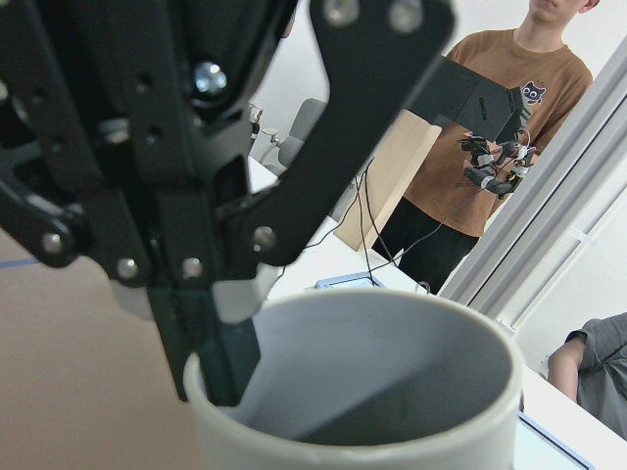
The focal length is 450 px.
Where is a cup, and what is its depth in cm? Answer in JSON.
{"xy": [379, 379], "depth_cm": 16.4}
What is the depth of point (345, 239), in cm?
128.6
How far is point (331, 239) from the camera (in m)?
1.27
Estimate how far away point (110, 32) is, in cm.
9.0
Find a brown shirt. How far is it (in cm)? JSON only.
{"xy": [554, 78], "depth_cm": 138.8}
